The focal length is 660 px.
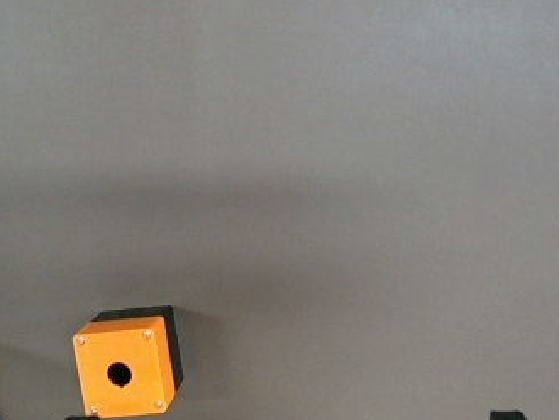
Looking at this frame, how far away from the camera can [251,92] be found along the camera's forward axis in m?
0.586

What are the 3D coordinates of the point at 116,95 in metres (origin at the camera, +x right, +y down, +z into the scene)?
(-0.145, -0.103, 0.600)

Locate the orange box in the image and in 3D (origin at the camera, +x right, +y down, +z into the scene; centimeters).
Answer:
(126,368), at (-13.1, 13.7, 58.8)

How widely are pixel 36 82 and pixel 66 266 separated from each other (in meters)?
0.172

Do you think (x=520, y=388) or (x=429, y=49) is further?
(x=520, y=388)

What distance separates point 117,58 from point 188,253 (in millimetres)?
187

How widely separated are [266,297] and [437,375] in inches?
7.01

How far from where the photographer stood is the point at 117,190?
61.6 centimetres

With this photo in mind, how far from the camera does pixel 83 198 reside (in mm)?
621

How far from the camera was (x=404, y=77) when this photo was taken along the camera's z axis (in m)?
0.567

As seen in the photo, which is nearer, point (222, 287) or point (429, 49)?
point (429, 49)

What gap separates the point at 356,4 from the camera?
561mm

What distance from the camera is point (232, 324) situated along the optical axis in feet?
2.062

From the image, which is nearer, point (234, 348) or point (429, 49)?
point (429, 49)

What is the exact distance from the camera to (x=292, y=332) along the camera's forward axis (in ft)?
2.046

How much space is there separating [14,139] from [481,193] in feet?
1.405

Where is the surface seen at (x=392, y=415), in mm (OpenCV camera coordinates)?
(109, 197, 629)

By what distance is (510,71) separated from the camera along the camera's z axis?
55.6 centimetres
